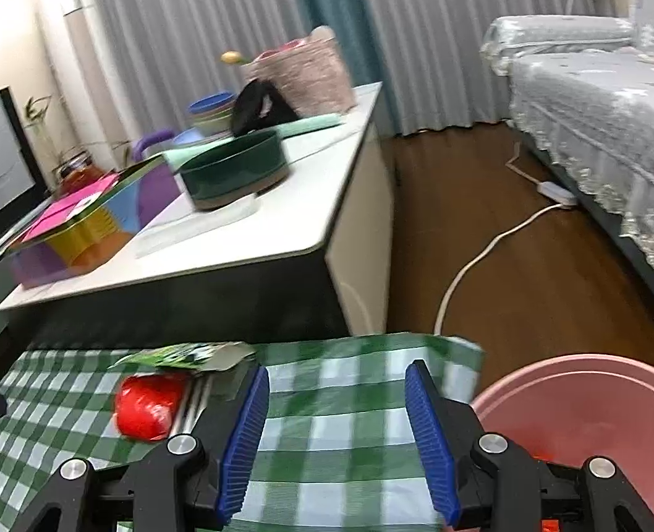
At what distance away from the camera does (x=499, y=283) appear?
0.809m

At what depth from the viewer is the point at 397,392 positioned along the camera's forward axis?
0.905 feet

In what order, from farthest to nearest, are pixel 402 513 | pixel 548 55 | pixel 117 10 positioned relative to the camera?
1. pixel 117 10
2. pixel 548 55
3. pixel 402 513

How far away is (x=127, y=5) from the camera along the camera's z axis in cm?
172.2

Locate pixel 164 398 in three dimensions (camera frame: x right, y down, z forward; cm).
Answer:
(-14.9, 11.9, 30.8)

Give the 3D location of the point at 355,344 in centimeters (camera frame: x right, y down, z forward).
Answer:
(2.5, 7.0, 33.3)

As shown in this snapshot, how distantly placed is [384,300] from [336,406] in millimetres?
306

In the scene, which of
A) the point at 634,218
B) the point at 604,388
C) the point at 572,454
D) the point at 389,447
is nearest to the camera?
the point at 389,447

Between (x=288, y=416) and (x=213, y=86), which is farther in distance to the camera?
(x=213, y=86)

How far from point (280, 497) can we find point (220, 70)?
2.244 metres

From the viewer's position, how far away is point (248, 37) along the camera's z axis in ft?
6.004

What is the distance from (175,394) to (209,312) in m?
0.087

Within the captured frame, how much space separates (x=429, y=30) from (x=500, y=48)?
599 mm

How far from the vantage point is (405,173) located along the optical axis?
1564mm

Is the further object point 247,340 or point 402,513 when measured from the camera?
point 247,340

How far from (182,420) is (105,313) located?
0.182m

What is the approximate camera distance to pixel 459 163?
151.0cm

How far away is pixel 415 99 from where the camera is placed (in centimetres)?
193.0

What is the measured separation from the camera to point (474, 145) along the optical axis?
5.464 ft

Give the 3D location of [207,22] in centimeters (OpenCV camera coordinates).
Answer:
(-69.6, -141.3, 179.3)

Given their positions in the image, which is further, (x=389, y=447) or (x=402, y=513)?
(x=389, y=447)

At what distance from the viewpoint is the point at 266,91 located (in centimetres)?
67.0

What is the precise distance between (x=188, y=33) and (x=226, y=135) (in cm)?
162.3
